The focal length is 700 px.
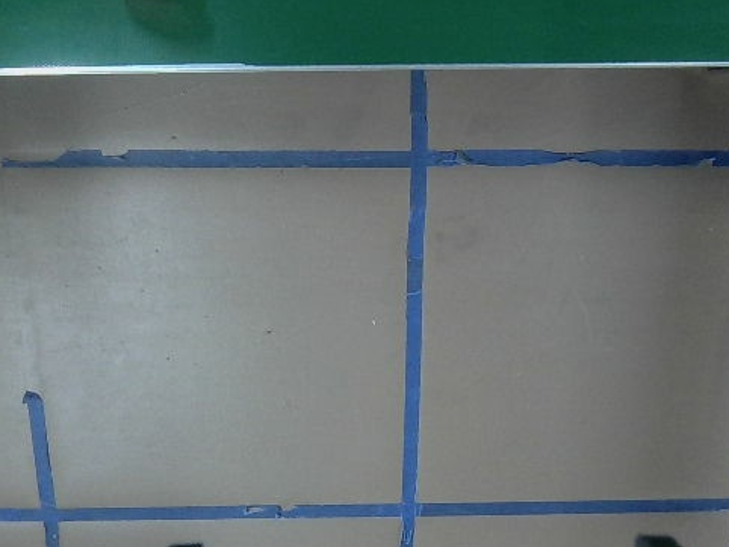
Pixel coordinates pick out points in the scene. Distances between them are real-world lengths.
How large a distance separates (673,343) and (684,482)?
0.104 m

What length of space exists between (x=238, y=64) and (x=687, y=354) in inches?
13.25

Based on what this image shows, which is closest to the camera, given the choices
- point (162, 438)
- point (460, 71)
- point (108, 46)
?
point (108, 46)

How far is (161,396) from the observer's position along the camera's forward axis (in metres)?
0.457

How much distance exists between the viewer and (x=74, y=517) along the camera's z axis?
0.473 metres

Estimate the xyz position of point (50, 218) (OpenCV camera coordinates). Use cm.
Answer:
(-19.1, -3.3, 42.9)

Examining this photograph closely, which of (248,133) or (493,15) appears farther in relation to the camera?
(248,133)

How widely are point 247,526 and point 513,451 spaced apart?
0.624 ft

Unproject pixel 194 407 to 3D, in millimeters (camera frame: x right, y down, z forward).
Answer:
(-112, 88, 459)

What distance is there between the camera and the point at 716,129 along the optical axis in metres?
0.432

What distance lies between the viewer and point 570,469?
1.570 ft

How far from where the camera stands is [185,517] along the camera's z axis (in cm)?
47.7

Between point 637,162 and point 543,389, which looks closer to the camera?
point 637,162

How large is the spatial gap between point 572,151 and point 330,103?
150mm

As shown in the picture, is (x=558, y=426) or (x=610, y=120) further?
(x=558, y=426)

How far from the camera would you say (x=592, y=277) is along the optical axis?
1.475 feet

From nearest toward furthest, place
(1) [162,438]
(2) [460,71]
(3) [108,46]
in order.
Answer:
(3) [108,46] → (2) [460,71] → (1) [162,438]

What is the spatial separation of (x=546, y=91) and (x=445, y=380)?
0.191m

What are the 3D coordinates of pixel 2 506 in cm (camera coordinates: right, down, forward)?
(-24.6, 15.9, 47.0)

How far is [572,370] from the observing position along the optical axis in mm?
463

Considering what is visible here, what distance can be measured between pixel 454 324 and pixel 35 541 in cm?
32.4

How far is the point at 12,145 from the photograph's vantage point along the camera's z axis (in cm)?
41.9

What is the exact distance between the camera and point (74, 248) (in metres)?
0.434
